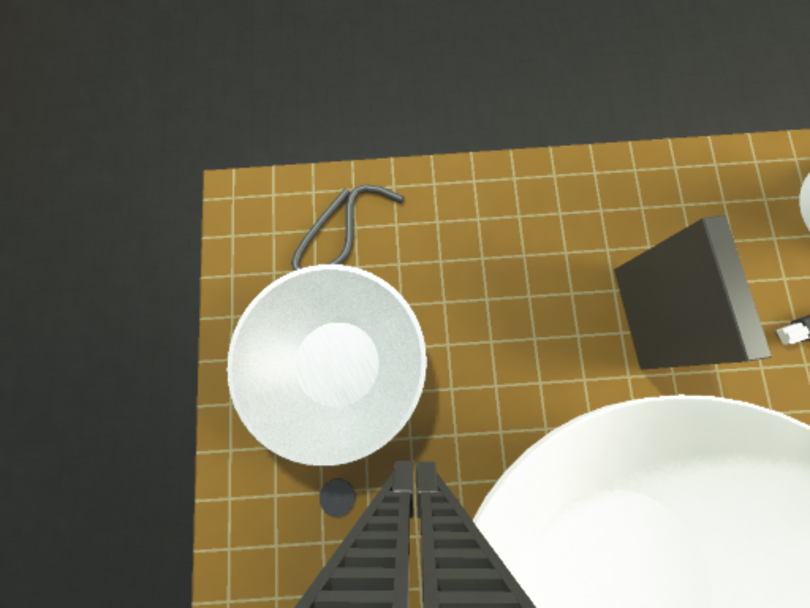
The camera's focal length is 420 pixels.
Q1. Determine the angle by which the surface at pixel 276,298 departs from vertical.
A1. 34 deg

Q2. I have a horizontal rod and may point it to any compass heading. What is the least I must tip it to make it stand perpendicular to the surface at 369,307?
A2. 40 deg

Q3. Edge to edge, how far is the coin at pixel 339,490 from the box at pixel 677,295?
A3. 9 inches

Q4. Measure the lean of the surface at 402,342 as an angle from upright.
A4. 38 deg

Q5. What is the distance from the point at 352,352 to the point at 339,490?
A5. 4 inches

